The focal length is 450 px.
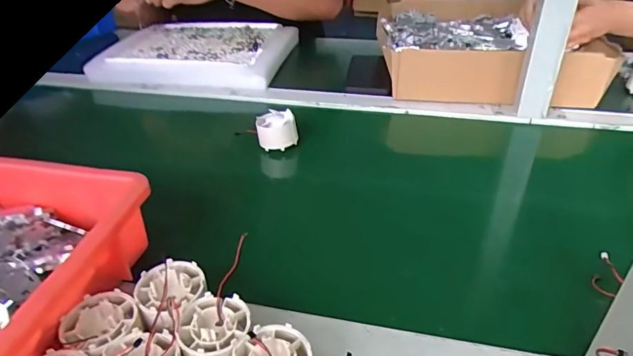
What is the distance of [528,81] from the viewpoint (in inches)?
24.76

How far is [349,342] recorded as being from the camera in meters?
0.34

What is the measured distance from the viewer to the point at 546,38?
592 mm

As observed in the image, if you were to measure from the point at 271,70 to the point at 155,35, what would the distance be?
279 millimetres

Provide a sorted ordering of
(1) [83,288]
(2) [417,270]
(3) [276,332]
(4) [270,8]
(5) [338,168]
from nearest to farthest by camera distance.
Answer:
1. (3) [276,332]
2. (1) [83,288]
3. (2) [417,270]
4. (5) [338,168]
5. (4) [270,8]

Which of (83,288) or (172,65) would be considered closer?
(83,288)

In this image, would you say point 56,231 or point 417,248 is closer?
point 56,231

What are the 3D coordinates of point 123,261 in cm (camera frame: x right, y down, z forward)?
(-16.7, 7.2, 38.9)

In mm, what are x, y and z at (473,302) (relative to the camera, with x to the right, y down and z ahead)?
(283, 224, 813)

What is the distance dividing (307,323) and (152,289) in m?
0.12

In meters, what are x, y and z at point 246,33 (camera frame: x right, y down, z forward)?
(-0.145, -0.299, 0.935)

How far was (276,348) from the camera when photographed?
12.04 inches

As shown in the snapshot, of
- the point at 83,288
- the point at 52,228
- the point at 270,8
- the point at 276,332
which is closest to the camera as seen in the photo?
the point at 276,332

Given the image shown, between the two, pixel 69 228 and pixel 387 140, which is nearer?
pixel 69 228

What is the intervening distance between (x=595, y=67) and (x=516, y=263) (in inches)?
13.59

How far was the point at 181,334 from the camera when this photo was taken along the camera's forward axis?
315 mm

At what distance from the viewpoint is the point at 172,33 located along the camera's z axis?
3.069 feet

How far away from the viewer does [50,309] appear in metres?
0.31

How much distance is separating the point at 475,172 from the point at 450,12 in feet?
1.33

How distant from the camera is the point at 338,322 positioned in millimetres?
361

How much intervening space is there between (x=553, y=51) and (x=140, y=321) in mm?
586

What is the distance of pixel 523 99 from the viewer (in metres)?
0.65

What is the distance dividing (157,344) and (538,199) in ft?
2.11
